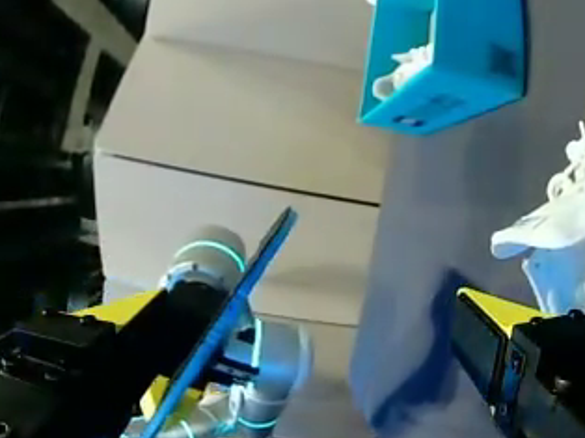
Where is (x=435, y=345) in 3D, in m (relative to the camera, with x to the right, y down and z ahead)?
(0.227, 0.214, 0.591)

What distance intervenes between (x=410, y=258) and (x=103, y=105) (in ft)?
18.163

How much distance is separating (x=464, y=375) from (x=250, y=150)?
1.450m

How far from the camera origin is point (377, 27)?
0.765m

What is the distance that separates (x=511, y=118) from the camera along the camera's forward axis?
457 mm

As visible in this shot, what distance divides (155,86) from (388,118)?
58.13 inches

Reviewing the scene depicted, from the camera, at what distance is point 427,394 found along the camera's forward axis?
57.8 centimetres

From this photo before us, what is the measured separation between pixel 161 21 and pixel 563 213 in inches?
84.74

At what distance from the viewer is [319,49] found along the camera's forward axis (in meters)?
1.894

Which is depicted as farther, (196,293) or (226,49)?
(226,49)

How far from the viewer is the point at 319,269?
6.386 ft

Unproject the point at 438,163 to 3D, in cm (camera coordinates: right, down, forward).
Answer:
(27.2, -9.9, 68.8)

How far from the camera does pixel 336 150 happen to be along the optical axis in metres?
1.799

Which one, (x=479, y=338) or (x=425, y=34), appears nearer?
(x=479, y=338)

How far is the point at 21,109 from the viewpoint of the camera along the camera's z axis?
378.6 cm

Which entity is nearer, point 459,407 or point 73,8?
point 459,407

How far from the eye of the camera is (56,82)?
4230mm

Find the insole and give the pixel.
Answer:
(217, 340)
